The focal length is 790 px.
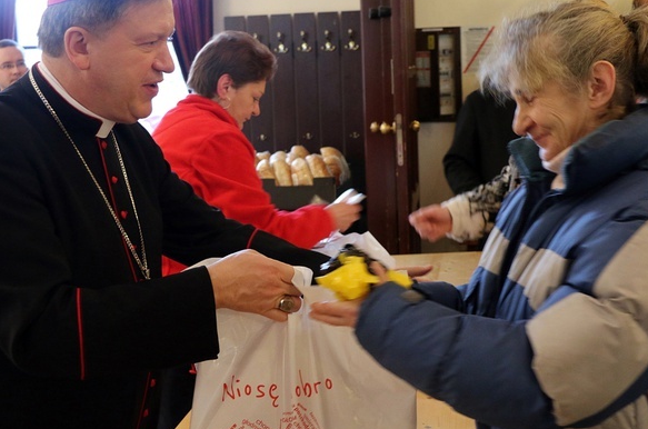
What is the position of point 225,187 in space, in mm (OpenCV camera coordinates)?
(-295, -81, 2335)

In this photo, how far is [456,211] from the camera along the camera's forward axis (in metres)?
1.74

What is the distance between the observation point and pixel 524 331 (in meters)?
1.00

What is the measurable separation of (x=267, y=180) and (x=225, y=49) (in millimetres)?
1904

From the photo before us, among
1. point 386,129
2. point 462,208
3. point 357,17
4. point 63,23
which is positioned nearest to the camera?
point 63,23

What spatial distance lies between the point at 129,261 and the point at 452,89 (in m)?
4.36

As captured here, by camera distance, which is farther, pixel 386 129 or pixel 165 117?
pixel 386 129

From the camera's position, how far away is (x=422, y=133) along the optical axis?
558 centimetres

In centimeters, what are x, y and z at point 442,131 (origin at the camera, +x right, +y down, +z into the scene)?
(84, -59, 556)

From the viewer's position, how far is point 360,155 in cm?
585

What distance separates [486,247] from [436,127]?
4340 mm

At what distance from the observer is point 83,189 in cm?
140

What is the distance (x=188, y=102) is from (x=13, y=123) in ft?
3.97

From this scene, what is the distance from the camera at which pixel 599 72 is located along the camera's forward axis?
1.15m

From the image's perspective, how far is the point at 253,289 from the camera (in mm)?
1368

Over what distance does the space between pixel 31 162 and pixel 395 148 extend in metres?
2.77

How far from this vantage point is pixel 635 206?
100 cm

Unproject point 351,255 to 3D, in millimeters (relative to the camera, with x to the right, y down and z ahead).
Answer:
(42, 62, 1197)

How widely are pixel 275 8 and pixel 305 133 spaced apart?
3.16 feet

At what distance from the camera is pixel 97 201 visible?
141cm

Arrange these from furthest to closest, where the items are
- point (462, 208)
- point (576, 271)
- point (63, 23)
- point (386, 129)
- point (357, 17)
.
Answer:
point (357, 17)
point (386, 129)
point (462, 208)
point (63, 23)
point (576, 271)

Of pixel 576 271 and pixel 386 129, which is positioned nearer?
pixel 576 271

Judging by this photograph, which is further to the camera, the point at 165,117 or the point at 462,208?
the point at 165,117
